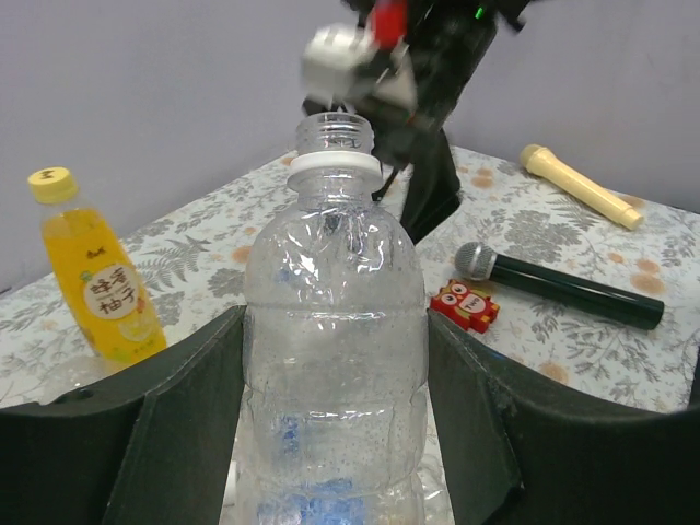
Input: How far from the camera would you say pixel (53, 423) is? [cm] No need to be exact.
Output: Looks like 5 centimeters.
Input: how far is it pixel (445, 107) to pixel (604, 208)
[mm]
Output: I'd say 482 millimeters.
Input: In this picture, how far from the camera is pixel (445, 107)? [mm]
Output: Estimated at 310 millimeters.
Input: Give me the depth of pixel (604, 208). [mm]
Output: About 659 millimeters.
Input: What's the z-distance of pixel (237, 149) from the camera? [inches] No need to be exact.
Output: 30 inches, roughly.
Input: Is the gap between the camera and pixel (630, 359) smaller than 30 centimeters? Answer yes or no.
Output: No.
